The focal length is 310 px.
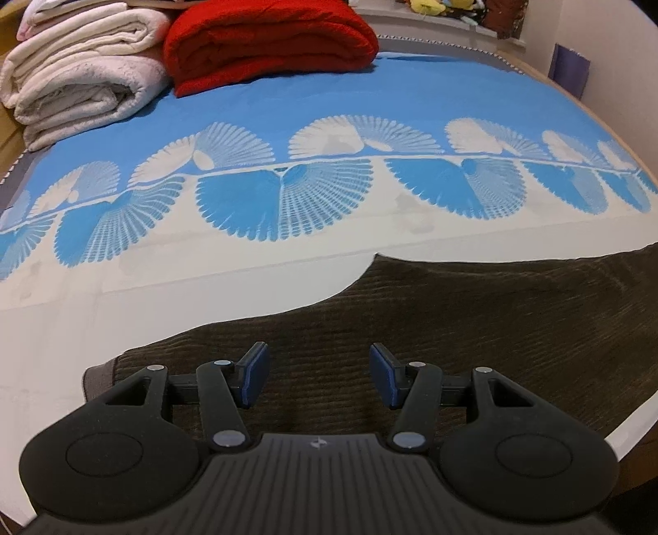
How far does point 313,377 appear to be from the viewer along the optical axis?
0.820 ft

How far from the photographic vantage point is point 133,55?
53.3cm

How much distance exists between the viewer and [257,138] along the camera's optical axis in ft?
1.65

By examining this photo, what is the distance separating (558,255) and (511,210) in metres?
0.10

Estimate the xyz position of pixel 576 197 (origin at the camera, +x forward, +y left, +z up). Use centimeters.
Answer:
(43.8, -50.4, 15.5)

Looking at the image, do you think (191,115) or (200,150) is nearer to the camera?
(200,150)

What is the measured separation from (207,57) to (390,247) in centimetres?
67.2

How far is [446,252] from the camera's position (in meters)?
0.36

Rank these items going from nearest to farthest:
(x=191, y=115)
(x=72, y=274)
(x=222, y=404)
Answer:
(x=222, y=404), (x=72, y=274), (x=191, y=115)

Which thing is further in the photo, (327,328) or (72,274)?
(72,274)

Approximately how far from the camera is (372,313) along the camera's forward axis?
278 mm

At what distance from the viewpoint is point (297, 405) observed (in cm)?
23.8

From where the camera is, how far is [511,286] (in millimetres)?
302

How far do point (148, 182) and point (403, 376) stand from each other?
50.8 centimetres

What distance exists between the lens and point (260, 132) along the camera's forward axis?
0.52 meters

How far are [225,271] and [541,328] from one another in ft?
1.20

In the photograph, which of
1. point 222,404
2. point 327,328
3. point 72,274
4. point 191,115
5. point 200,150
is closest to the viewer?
point 222,404

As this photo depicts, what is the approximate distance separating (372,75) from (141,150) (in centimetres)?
61.9

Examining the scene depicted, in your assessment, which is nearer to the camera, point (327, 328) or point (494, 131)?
point (327, 328)

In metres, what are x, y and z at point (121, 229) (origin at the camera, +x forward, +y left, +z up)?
(0.386, 0.300, 0.070)

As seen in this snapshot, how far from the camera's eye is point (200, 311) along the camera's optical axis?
12.36 inches

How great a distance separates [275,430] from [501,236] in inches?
14.58

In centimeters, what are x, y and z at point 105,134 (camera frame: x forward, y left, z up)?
(58.4, 56.0, 36.5)
